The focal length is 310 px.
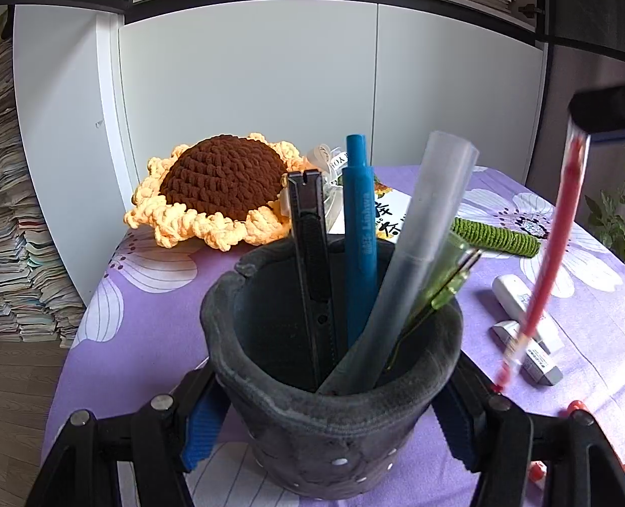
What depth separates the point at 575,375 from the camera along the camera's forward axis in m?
0.143

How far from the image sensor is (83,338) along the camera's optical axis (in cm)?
18.5

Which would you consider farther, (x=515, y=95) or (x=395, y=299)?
(x=515, y=95)

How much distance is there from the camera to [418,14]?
19.14 inches

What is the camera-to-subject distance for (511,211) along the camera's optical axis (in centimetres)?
34.3

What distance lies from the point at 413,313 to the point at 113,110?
65.1 cm

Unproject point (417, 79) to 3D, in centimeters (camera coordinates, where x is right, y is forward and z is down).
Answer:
(22.5, 57.6, -38.8)

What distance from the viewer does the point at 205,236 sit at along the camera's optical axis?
22.8cm

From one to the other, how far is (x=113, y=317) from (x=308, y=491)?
0.644ft

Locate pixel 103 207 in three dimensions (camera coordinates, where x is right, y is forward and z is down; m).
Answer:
(-0.438, 0.532, -0.098)

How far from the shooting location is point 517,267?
249 millimetres

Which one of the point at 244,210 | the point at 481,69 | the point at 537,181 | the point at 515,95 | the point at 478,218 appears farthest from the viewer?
the point at 537,181

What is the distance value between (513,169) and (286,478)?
3.148 feet

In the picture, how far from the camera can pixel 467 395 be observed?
7.1 cm

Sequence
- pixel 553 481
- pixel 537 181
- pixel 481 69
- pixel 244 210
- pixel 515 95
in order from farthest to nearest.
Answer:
1. pixel 537 181
2. pixel 515 95
3. pixel 481 69
4. pixel 244 210
5. pixel 553 481

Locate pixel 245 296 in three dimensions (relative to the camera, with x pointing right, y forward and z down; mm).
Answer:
(-20, 91, 13)

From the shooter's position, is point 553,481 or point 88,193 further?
point 88,193

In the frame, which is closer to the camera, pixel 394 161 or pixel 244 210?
pixel 244 210

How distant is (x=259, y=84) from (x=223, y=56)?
3.73 inches

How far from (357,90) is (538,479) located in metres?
0.664

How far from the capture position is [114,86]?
17.87 inches

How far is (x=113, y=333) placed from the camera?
19.3 centimetres

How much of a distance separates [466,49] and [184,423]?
2.643 ft
